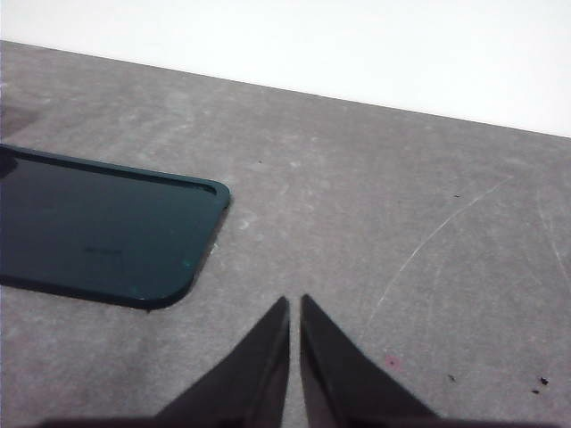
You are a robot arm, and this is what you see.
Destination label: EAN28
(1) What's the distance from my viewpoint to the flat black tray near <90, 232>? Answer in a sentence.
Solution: The flat black tray near <90, 232> sits about 12 in away.
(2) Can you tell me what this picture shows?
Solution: A blurry dark gripper reaches over a worn, speckled grey surface with a dark, shallow, round-cornered tray on the left and a plain white background behind.
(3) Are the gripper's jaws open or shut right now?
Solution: Closed, or very nearly
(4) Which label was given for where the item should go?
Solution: EAN28
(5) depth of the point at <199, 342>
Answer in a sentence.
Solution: It's about 10 in away.
